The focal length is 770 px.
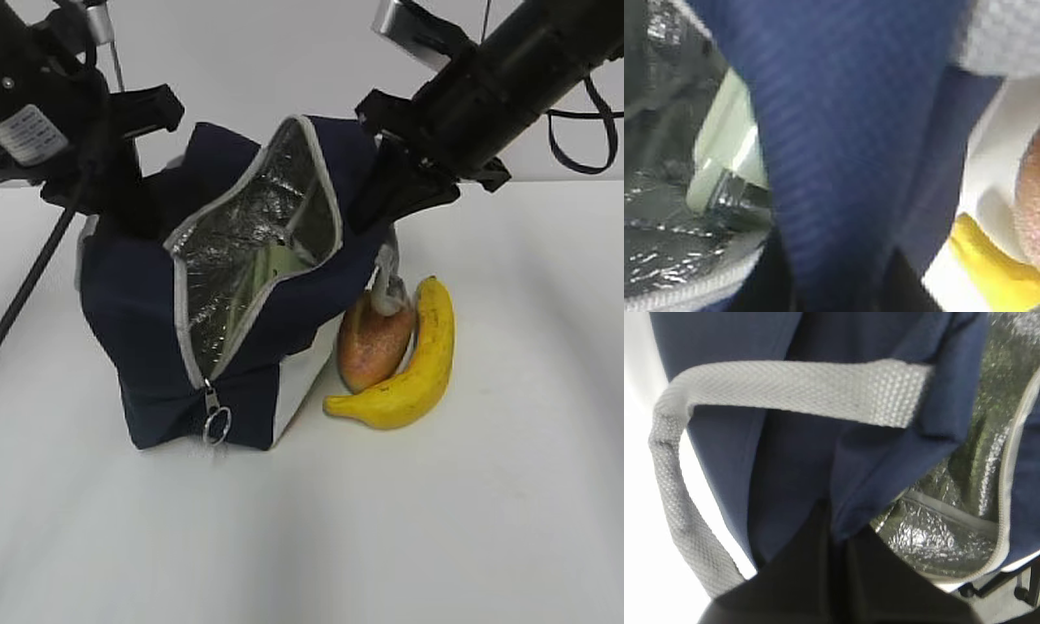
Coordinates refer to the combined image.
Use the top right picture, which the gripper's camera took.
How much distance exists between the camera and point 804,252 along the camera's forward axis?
0.100 metres

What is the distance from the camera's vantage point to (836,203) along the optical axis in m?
0.095

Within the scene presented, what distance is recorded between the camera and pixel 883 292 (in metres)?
0.093

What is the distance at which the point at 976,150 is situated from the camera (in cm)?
28.5

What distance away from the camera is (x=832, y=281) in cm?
9.5

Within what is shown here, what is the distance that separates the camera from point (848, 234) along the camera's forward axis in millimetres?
96

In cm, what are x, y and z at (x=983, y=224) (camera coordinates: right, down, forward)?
(5.6, 2.5, 28.9)

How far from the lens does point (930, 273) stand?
30.9 cm

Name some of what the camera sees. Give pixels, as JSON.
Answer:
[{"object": "lunch box", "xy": [722, 145]}]

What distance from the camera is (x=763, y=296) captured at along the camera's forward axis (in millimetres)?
91
